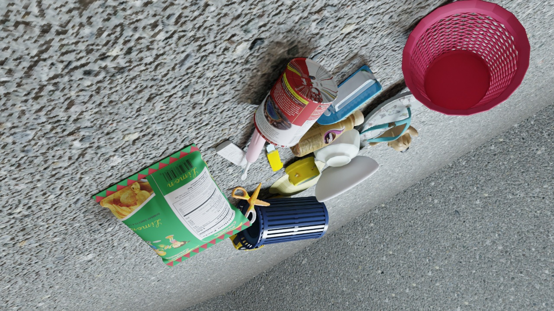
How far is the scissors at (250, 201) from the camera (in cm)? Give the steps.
Edge pixels: (233, 188), (254, 220)
Actual size parallel to the image plane ≈ 9.7 cm
Apparent size = sqrt((254 - 233)^2 + (220 - 188)^2) = 38 px
Focal length ≈ 400 px
Distance = focal length * actual size / apparent size = 400 * 9.7 / 38 = 102.1 cm
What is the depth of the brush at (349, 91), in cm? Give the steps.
Edge pixels: (317, 122), (375, 77)
Actual size parallel to the image plane ≈ 13.4 cm
Apparent size = sqrt((375 - 317)^2 + (122 - 77)^2) = 73 px
Distance = focal length * actual size / apparent size = 400 * 13.4 / 73 = 73.4 cm
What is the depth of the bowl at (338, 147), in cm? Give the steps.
Edge pixels: (316, 159), (359, 132)
Actual size parallel to the image plane ≈ 11.7 cm
Apparent size = sqrt((359 - 316)^2 + (159 - 132)^2) = 51 px
Distance = focal length * actual size / apparent size = 400 * 11.7 / 51 = 91.8 cm
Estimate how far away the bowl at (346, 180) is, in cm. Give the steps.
Edge pixels: (315, 195), (377, 162)
Actual size parallel to the image plane ≈ 17.7 cm
Apparent size = sqrt((377 - 315)^2 + (195 - 162)^2) = 70 px
Distance = focal length * actual size / apparent size = 400 * 17.7 / 70 = 101.1 cm
